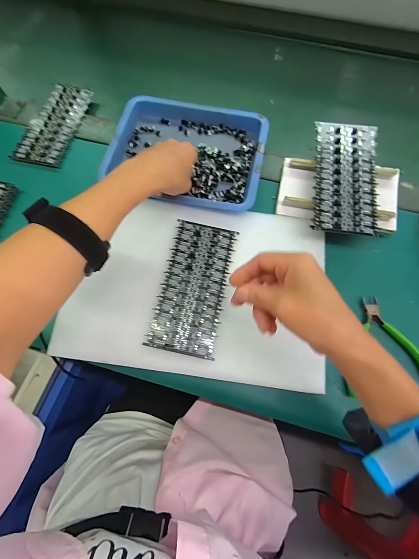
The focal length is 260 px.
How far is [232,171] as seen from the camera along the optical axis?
0.385m

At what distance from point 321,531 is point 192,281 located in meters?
1.048

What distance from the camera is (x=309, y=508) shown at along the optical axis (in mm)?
885

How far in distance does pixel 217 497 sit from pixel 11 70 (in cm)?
75.2

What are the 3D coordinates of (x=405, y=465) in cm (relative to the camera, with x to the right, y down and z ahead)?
(11.6, 11.0, 15.7)

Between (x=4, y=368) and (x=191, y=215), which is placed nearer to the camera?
(x=4, y=368)

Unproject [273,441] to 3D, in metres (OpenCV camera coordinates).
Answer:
(0.102, 0.257, 0.419)

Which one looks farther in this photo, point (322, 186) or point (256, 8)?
point (256, 8)

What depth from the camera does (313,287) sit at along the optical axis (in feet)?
0.635

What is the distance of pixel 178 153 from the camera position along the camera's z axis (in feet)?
0.938

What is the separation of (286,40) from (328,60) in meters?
0.097

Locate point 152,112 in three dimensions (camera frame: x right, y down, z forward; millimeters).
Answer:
(-91, -264, 416)

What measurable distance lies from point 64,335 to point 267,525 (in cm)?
34.8

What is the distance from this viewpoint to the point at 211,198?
36.6 cm

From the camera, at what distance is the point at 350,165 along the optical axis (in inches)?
13.56

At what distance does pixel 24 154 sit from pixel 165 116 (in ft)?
0.730

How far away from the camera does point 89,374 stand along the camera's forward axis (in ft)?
1.800

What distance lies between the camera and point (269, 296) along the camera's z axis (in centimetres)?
20.8

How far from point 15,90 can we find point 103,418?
1.902ft

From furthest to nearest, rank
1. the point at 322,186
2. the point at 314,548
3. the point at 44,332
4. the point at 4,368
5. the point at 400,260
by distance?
the point at 314,548
the point at 400,260
the point at 322,186
the point at 44,332
the point at 4,368

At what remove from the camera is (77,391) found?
0.541 m

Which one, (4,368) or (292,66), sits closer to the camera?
(4,368)

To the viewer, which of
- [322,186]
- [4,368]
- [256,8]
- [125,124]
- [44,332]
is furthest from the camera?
[256,8]
